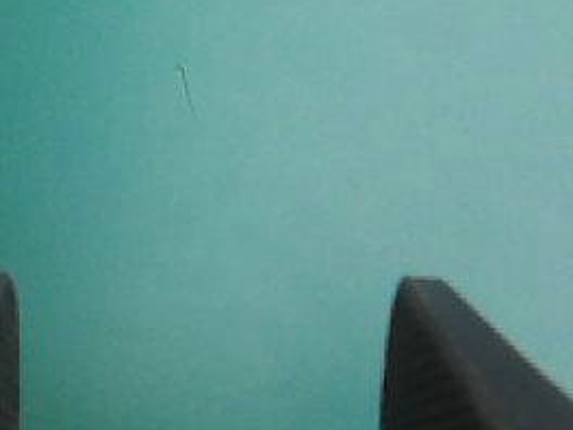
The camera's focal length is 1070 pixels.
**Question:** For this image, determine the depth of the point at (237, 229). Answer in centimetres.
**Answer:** 35

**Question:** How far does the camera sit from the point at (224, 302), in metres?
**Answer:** 0.35

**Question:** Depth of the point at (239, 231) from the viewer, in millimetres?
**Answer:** 355

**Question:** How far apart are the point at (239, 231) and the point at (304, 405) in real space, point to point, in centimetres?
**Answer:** 6

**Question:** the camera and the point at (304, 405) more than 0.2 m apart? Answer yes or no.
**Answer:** yes

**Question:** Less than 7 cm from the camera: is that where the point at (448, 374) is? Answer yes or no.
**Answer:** no

